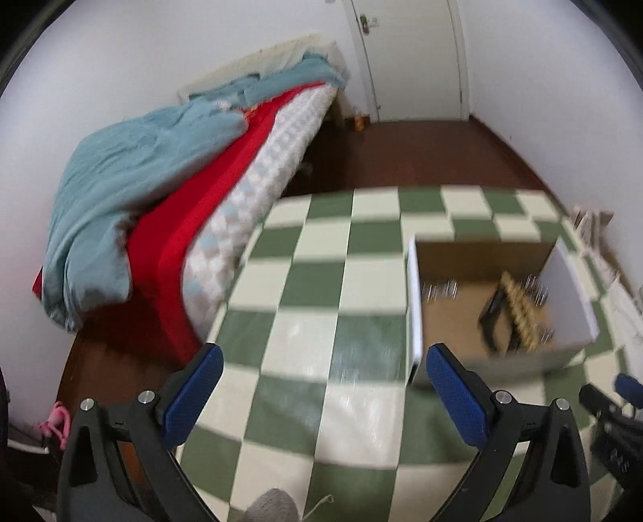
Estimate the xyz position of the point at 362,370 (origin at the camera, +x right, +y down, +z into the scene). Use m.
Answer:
(0.038, 0.095, 0.225)

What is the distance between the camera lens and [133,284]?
1.179 feet

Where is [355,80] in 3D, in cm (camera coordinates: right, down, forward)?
(27.0, -162.9, 161.4)

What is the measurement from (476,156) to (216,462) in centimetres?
180.1

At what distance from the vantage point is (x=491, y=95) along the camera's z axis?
1.11 metres

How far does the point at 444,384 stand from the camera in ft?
0.29

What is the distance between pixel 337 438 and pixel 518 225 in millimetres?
376

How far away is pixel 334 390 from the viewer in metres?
0.22

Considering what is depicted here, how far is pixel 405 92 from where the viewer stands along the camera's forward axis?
1.63 metres

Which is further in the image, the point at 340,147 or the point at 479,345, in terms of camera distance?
the point at 340,147

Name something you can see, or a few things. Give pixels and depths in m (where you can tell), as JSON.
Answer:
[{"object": "bed", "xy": [169, 209], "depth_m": 0.458}, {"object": "white door", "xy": [406, 56]}]

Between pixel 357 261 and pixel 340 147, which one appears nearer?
pixel 357 261

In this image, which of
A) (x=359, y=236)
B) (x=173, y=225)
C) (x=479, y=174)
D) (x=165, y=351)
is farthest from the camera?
(x=479, y=174)

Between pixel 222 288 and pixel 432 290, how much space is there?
29.9 cm

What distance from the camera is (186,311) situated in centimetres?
36.1

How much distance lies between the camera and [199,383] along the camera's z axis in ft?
0.27

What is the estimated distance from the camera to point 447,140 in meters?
1.45

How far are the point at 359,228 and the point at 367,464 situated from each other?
0.30m
